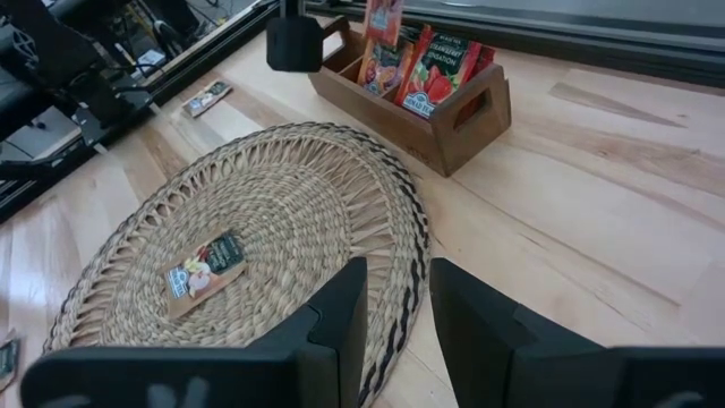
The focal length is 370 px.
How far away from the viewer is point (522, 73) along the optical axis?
351 mm

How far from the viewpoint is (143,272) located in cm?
35.9

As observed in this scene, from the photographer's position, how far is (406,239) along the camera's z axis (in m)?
0.27

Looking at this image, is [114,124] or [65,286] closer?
[65,286]

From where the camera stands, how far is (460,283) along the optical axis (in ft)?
0.28

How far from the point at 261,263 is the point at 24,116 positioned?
865mm

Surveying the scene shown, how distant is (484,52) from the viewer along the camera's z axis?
270mm

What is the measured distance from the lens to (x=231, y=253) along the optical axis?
1.061 ft

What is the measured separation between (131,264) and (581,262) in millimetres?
402

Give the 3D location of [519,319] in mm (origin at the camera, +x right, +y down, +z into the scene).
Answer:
(29, 21, 68)

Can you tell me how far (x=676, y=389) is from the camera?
36 mm

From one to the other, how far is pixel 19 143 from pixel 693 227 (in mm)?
1067

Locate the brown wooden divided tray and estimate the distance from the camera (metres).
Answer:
(412, 129), 0.297 metres

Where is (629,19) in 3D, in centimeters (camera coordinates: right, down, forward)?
(23.4, -16.3, 32.1)

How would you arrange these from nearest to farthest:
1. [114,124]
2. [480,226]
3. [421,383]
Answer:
[421,383], [480,226], [114,124]

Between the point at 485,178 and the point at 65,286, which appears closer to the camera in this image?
the point at 485,178

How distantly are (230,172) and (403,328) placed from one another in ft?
0.92

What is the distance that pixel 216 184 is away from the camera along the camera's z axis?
41.2 centimetres
